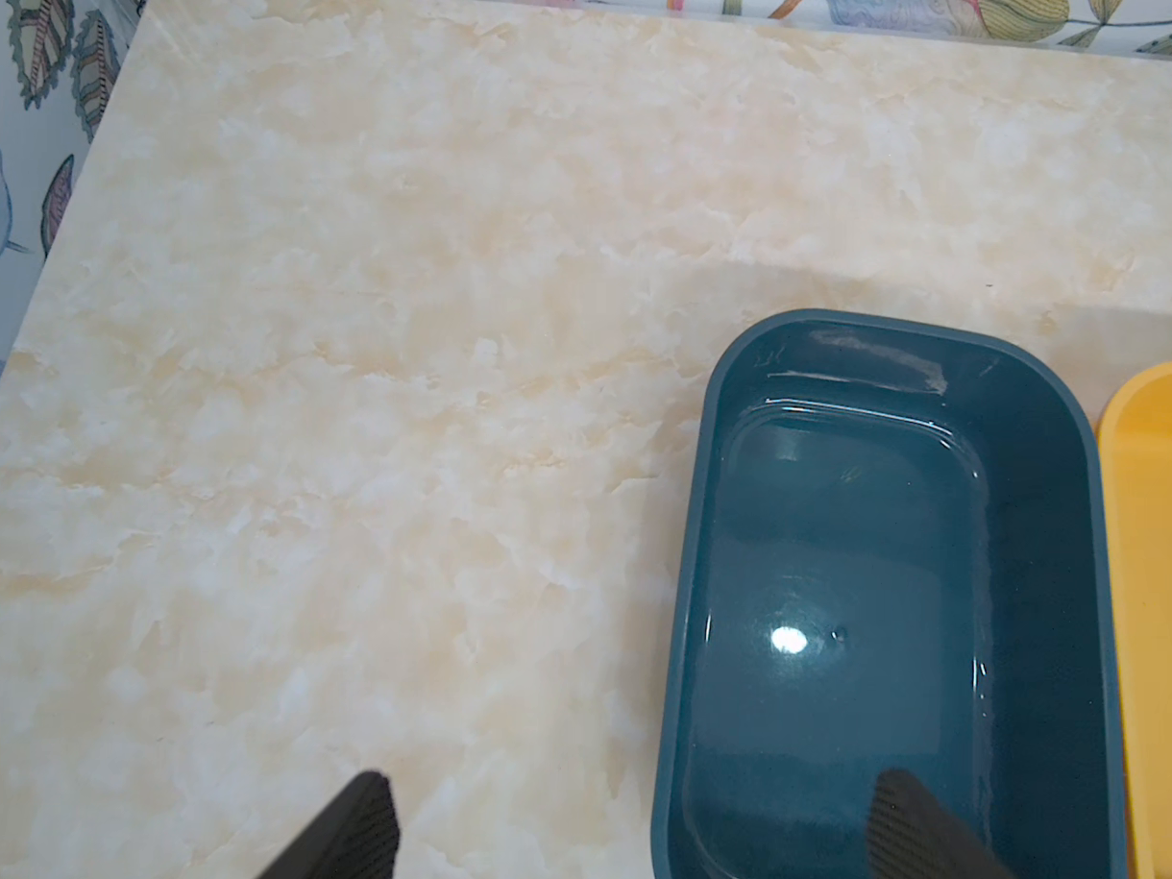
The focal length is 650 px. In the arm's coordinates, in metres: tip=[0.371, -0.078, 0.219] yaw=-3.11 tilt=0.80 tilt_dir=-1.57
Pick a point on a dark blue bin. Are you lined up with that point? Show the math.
Dark blue bin: at (891, 593)
Going straight down, the gripper lands at: (624, 725)
Error right in the picture: about 0.127 m
Error up in the picture: about 0.055 m
Picture right, in the arm's axes = (cos(yaw), sin(yaw)) = (cos(-3.11), sin(-3.11)) = (-1.000, -0.032)
Picture up, in the arm's axes = (-sin(yaw), cos(yaw)) = (0.032, -1.000)
Move = error right * picture right + error up * picture up = 0.127 * (-1.000, -0.032) + 0.055 * (0.032, -1.000) = (-0.125, -0.059) m
Goal = tip + move = (0.371, -0.078) + (-0.125, -0.059) = (0.246, -0.137) m
Distance to move = sqrt((-0.125)^2 + (-0.059)^2) = 0.138 m
Lined up (within 0.02 m)? 0.138 >= 0.02, so no
